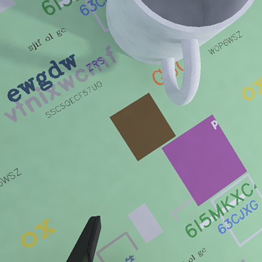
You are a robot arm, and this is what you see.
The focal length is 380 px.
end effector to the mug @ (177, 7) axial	0.204 metres.
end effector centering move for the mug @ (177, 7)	Left: 0.011 metres and up: 0.038 metres.
